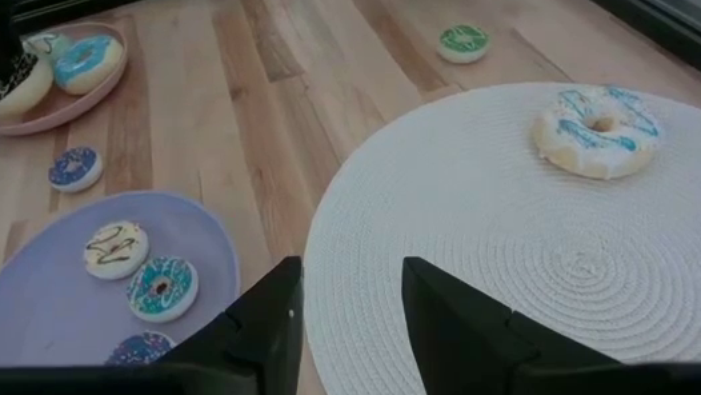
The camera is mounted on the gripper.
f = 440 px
In this shot, the vertical image direction of the white-iced donut at pixel (116,248) with respect to the tiny purple donut at pixel (143,348) is up.
the on-screen vertical direction for getting the pink plate at pixel (60,107) to the tiny purple donut at pixel (143,348) is down
the tiny purple donut at pixel (143,348) is the destination; in depth from the camera, the pink plate at pixel (60,107) goes closer
To be in the horizontal centre of the wrist-camera image, the tiny purple donut at pixel (143,348) would need to be nudged to the right.
the depth move for the white-iced donut at pixel (116,248) to reach the pink plate at pixel (60,107), relative to the camera, is farther
To reach the horizontal middle of the picture, the pink plate at pixel (60,107) must slide right.
